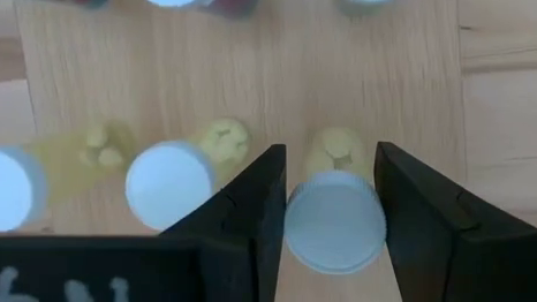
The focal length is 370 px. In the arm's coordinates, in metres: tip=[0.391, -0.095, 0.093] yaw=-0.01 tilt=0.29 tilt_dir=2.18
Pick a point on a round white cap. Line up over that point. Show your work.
Round white cap: at (335, 219)
Where the gripper would land: (327, 160)
Offset right in the picture ≈ 0.004 m
Offset up in the picture ≈ -0.008 m
Picture right, in the arm's axes = (cos(yaw), sin(yaw)) = (cos(-0.01), sin(-0.01)) = (1.000, -0.010)
Picture up, in the arm's axes = (-sin(yaw), cos(yaw)) = (0.010, 1.000)
Move = offset right × picture right + offset up × picture up = 0.004 × (1.000, -0.010) + (-0.008) × (0.010, 1.000) = (0.004, -0.008) m
New position = tip + move = (0.391, -0.095) + (0.004, -0.008) = (0.395, -0.103) m
Length of the move = √(0.004² + (-0.008)²) = 0.009 m
Lined up before moving (within 0.02 m)? 0.009 < 0.02, so yes
